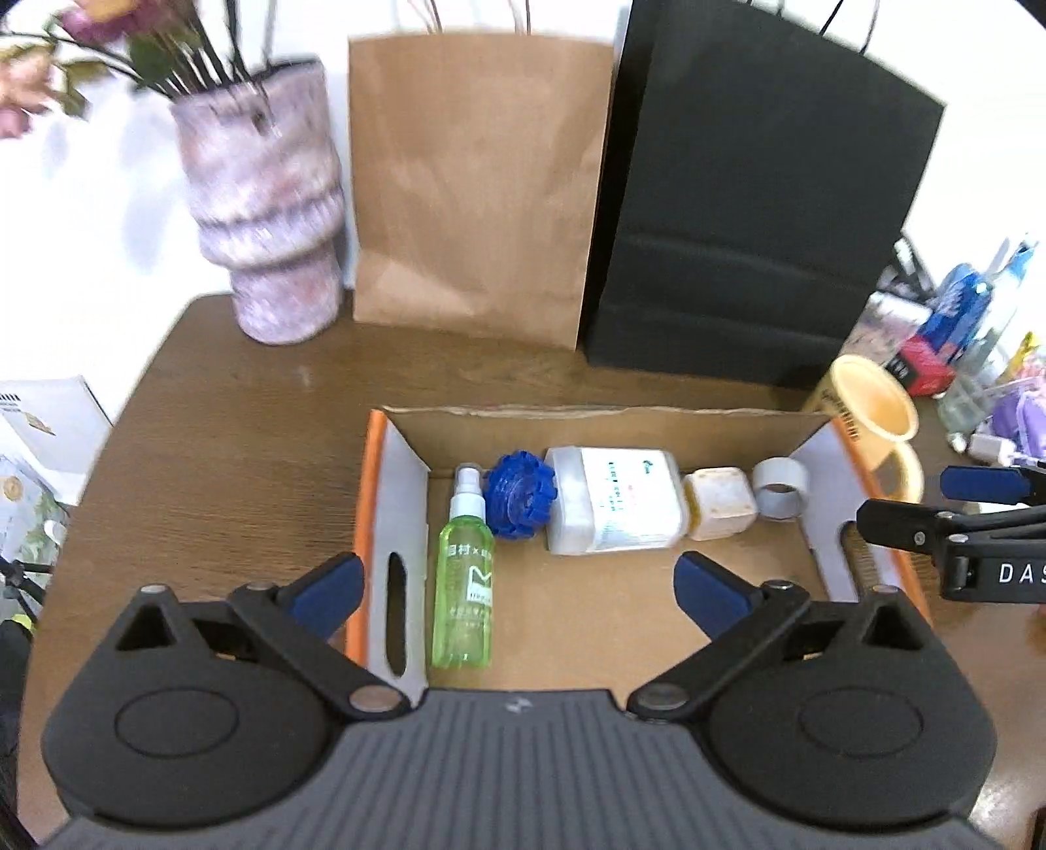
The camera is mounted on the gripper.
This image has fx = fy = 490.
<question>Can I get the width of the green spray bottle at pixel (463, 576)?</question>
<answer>The green spray bottle at pixel (463, 576) has a width of 1.3 inches.</answer>
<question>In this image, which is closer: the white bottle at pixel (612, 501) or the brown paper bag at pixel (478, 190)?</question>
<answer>In the comparison between the white bottle at pixel (612, 501) and the brown paper bag at pixel (478, 190), the closer to the camera is the white bottle.</answer>
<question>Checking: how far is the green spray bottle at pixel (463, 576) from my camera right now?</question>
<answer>In camera coordinates, the green spray bottle at pixel (463, 576) has a depth of 10.2 inches.</answer>
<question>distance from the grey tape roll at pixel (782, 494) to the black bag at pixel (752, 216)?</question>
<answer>The vector from the grey tape roll to the black bag at pixel (752, 216) has a length of 8.2 inches.</answer>
